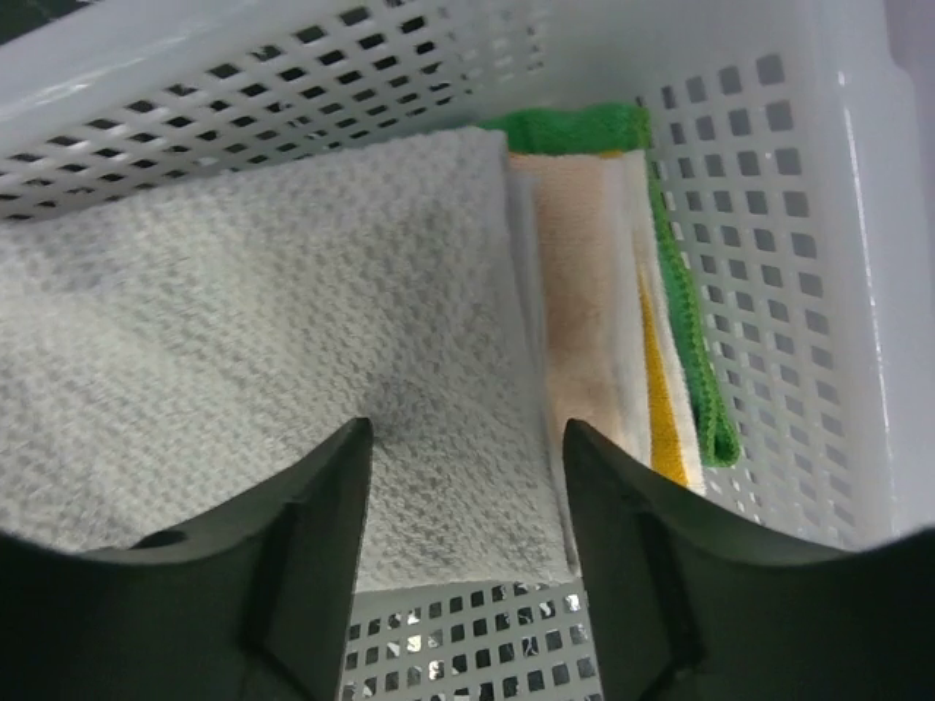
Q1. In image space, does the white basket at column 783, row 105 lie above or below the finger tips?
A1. above

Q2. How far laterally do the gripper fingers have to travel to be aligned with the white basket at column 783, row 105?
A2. right 73 millimetres

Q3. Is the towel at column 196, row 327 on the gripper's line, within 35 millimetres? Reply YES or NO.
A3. NO

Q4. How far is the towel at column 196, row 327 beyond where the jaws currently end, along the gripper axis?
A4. about 21 millimetres

